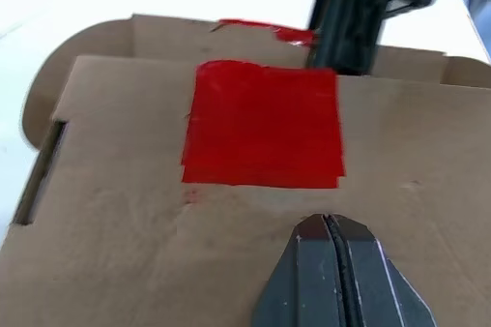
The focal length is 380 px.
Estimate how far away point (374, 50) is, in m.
0.14
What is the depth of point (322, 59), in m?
0.14
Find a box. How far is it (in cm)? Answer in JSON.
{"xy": [128, 263], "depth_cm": 9.3}
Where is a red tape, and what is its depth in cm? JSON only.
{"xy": [265, 128], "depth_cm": 11.3}
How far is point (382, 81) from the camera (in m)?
0.13
